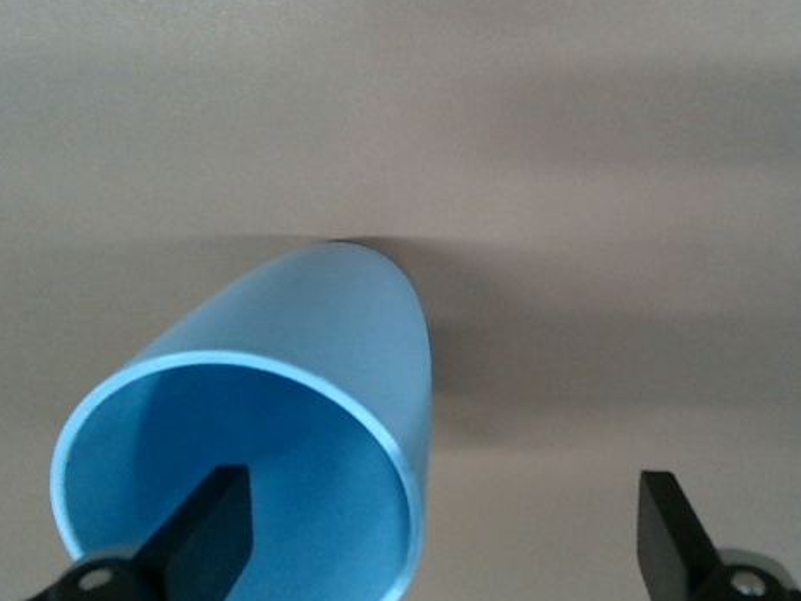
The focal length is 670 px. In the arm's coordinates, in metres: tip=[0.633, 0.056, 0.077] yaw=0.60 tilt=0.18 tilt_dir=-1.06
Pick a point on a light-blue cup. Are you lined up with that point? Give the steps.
Light-blue cup: pixel (315, 430)
Spot straight below the gripper: (465, 342)
Offset right in the picture ≈ -0.049 m
Offset up in the picture ≈ -0.016 m
Picture right, in the arm's axes = (cos(yaw), sin(yaw)) = (cos(0.60), sin(0.60)) = (0.825, 0.565)
Picture up, in the arm's axes = (-sin(yaw), cos(yaw)) = (-0.565, 0.825)
Move = offset right · picture right + offset up · picture up = -0.049 · (0.825, 0.565) + (-0.016) · (-0.565, 0.825) = (-0.031, -0.041) m
New position = tip + move = (0.633, 0.056) + (-0.031, -0.041) = (0.602, 0.015) m
Distance to move = √((-0.031)² + (-0.041)²) = 0.051 m
Lined up (within 0.02 m)? 0.051 ≥ 0.02, so no
